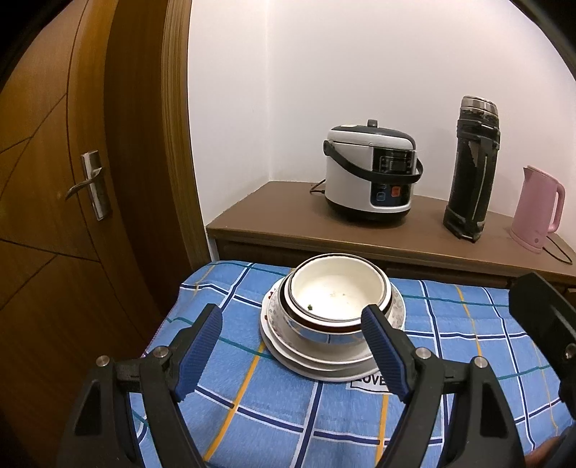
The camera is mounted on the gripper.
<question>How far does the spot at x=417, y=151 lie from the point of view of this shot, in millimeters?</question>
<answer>about 600 mm</answer>
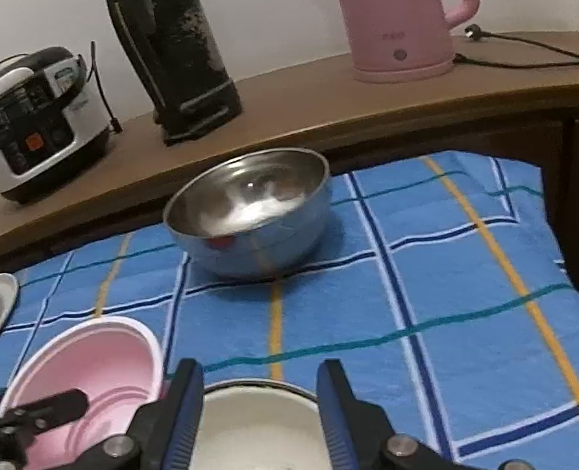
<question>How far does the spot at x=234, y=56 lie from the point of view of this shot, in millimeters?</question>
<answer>about 721 mm</answer>
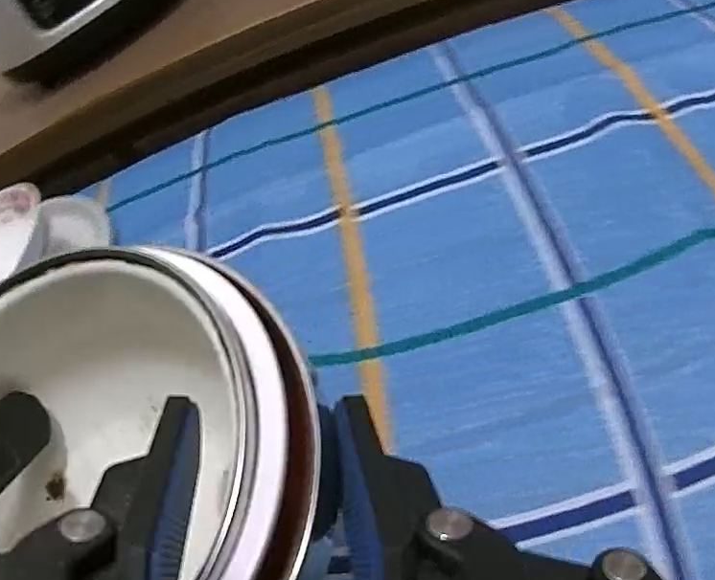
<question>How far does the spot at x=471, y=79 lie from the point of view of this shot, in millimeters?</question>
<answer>about 307 mm</answer>
